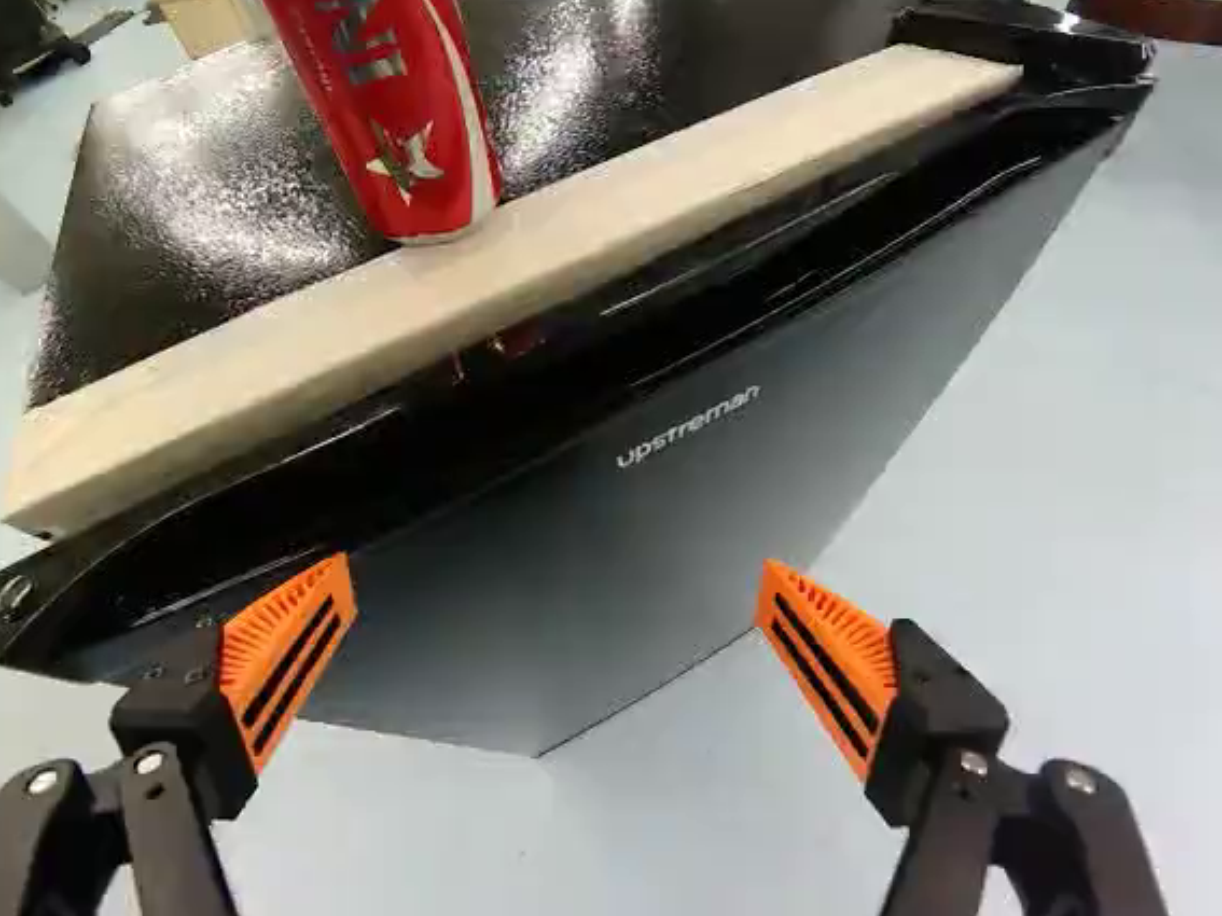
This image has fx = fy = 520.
- range to the pale strip: 18.7 cm.
- length estimate for the pale strip: 41.7 cm.
